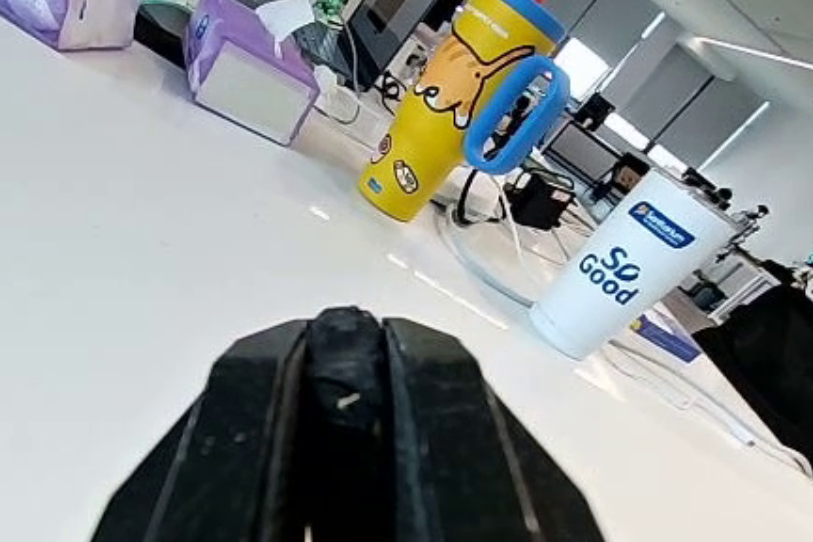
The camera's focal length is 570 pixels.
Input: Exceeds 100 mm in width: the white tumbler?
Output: No.
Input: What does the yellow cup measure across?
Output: 116 mm.
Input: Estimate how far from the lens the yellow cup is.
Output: 479 mm.
